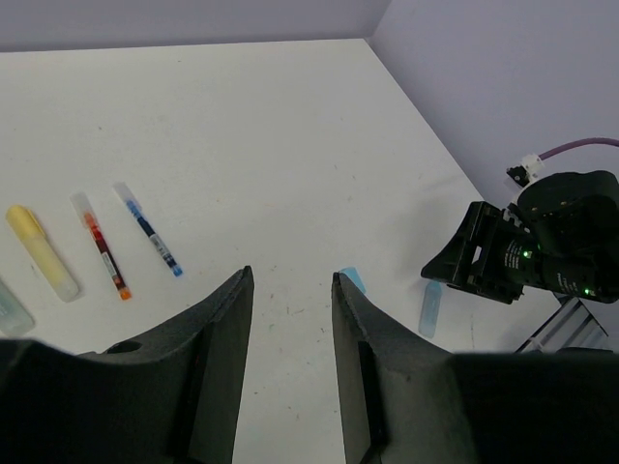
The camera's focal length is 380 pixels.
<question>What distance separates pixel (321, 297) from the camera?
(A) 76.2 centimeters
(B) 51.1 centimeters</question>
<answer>(B) 51.1 centimeters</answer>
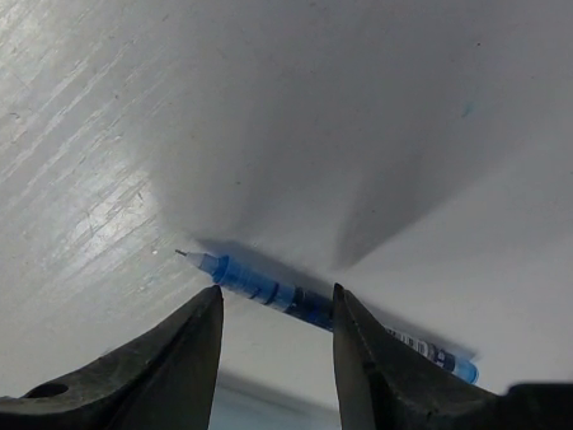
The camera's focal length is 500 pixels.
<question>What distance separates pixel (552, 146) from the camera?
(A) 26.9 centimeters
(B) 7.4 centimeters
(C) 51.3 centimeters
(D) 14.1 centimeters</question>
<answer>(D) 14.1 centimeters</answer>
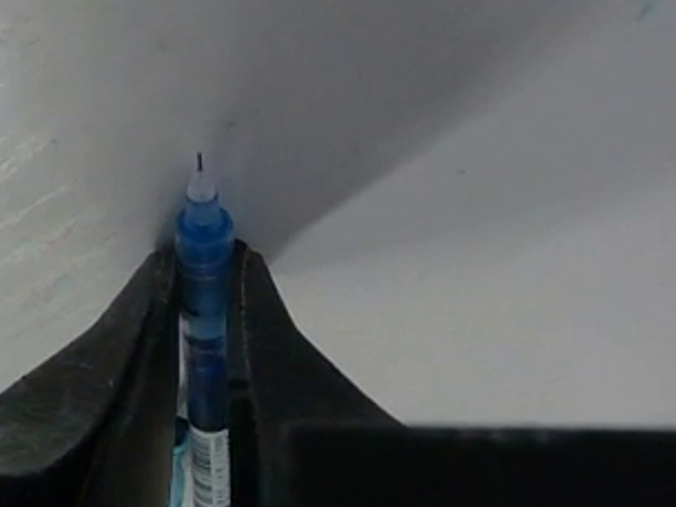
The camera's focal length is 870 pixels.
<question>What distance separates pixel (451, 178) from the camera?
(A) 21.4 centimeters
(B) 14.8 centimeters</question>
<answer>(B) 14.8 centimeters</answer>
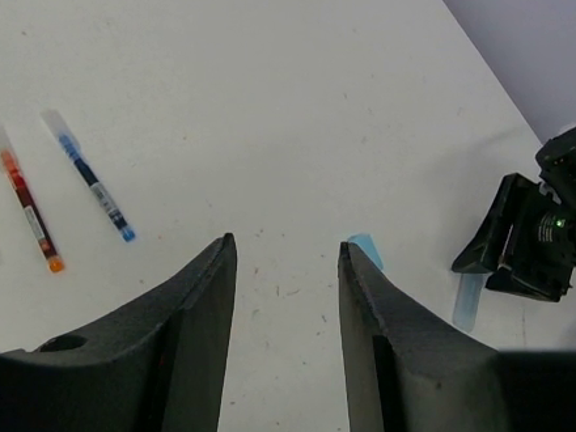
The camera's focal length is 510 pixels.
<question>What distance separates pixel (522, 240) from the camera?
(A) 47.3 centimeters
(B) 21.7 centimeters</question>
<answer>(A) 47.3 centimeters</answer>
